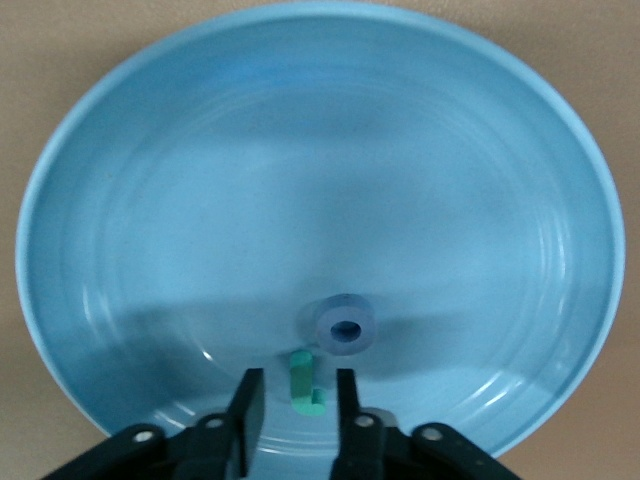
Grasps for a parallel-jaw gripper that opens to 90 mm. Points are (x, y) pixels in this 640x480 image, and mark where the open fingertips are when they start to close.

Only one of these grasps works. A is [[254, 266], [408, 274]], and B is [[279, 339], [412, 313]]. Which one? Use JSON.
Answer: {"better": "B", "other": "misses"}

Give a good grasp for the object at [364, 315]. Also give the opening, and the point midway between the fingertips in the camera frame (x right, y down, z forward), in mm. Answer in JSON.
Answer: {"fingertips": [[289, 329], [399, 320]], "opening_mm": 44, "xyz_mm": [9, 32, 154]}

